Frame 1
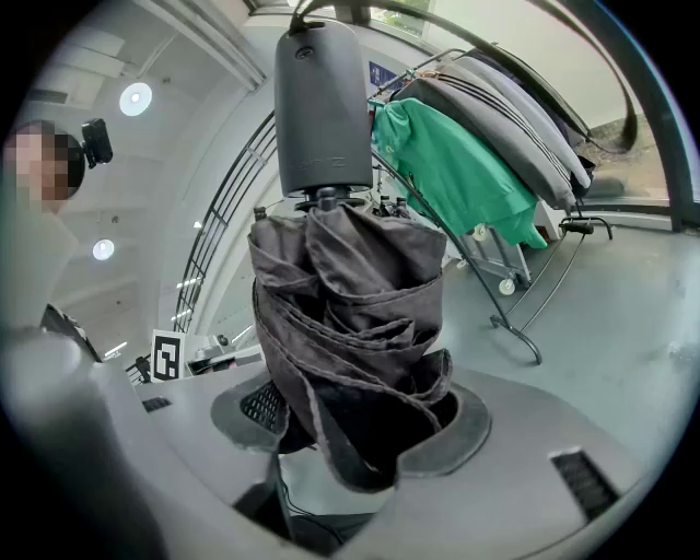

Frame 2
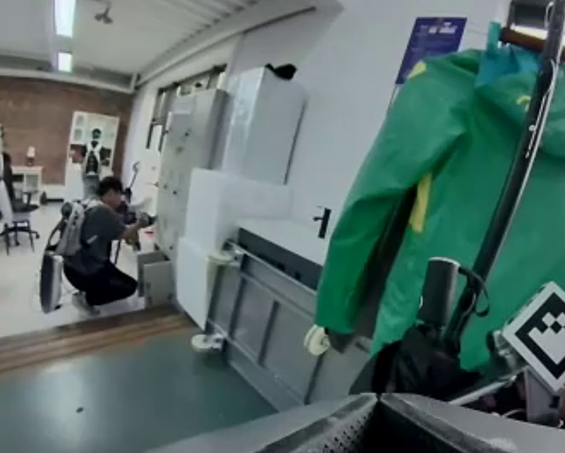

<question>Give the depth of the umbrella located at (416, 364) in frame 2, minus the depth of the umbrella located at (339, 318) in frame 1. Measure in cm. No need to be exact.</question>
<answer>12</answer>
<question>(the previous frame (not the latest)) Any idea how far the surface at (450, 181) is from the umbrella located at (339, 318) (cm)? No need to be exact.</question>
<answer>73</answer>
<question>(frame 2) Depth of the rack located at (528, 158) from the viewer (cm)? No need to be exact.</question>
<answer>22</answer>
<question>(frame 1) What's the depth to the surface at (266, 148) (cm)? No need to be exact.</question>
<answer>208</answer>
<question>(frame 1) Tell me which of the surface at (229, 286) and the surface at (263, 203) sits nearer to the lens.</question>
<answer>surface at (263, 203)</answer>
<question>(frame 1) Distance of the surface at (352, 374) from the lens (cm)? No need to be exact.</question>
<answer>7</answer>
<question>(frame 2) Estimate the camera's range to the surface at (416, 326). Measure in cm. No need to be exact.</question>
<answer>21</answer>
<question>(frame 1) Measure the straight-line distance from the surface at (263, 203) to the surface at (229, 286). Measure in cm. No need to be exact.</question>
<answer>166</answer>
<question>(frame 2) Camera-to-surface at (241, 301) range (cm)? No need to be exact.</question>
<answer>144</answer>
